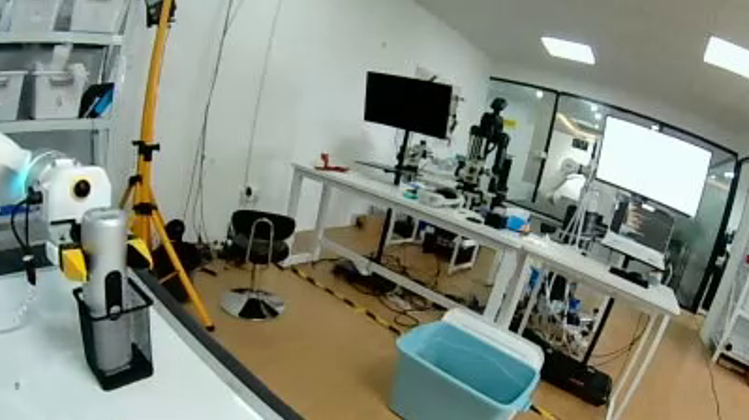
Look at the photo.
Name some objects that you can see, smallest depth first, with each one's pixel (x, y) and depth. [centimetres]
white storage bin: [57, 94]; 130.7 cm
white display screen: [671, 171]; 143.7 cm
white long desk: [382, 194]; 216.7 cm
black computer monitor: [413, 105]; 235.3 cm

